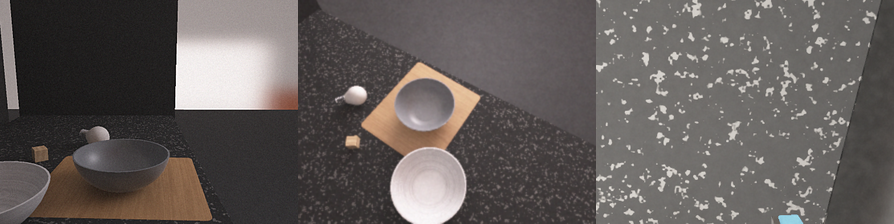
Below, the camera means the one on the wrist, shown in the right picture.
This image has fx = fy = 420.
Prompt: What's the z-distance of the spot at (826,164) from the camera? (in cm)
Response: About 31.9 centimetres

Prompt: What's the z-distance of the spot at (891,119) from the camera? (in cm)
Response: About 39.2 centimetres

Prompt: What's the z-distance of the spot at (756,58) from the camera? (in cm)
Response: About 29.4 centimetres

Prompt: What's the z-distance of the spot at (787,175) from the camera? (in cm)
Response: About 31.8 centimetres

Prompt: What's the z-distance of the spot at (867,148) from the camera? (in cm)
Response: About 42.9 centimetres

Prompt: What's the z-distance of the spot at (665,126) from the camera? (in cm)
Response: About 30.0 centimetres

